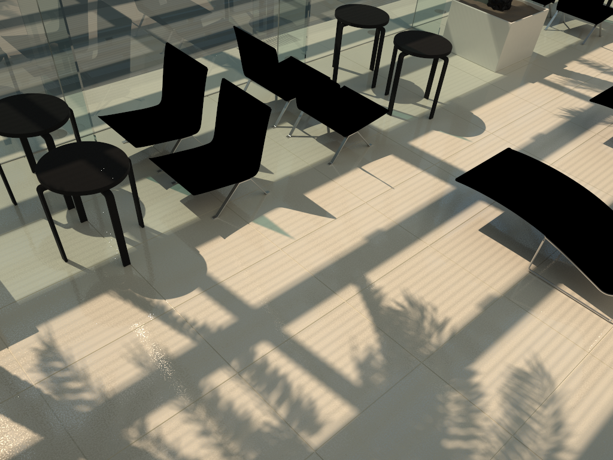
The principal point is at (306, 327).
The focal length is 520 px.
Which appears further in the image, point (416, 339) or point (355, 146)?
point (355, 146)

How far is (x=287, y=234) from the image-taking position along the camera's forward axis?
485 cm

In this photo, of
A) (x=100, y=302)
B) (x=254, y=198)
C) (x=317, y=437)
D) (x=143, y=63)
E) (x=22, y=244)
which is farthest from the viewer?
(x=143, y=63)

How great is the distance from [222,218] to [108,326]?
156 cm

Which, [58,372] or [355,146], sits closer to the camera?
[58,372]

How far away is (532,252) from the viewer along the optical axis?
4948 millimetres

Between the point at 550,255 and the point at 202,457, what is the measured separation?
3.71m

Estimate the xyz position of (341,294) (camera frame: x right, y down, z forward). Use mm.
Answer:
(295, -276, 4399)

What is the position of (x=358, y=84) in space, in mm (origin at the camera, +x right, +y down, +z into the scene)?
(693, -3207, 6908)

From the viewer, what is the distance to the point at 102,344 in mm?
3879

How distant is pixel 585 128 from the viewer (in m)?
6.61

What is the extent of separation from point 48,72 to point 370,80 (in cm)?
398

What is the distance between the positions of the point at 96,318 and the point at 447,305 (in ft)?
9.33

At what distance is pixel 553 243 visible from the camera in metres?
4.45

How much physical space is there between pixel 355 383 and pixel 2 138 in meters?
4.19

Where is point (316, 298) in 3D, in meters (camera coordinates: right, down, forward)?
(0.09, -0.24, 4.35)

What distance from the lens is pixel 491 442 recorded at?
11.8ft

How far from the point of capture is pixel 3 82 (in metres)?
4.78

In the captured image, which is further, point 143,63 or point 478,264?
point 143,63

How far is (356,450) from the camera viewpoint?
3480 millimetres

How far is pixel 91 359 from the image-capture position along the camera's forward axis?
3789mm

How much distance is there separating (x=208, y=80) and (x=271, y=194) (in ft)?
6.97

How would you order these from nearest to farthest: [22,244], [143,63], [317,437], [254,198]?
[317,437]
[22,244]
[254,198]
[143,63]
